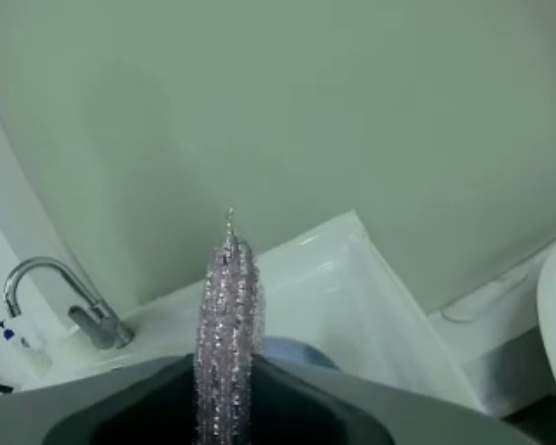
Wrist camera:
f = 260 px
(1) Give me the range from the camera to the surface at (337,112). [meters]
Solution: 0.499 m
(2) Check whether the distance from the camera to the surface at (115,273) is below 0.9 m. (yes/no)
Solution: yes
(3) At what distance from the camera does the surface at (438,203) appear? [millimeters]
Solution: 546 mm
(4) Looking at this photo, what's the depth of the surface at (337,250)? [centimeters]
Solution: 42.5 cm
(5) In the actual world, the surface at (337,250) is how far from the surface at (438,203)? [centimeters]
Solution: 29.3 cm
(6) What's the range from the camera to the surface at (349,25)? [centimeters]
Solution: 44.5 cm
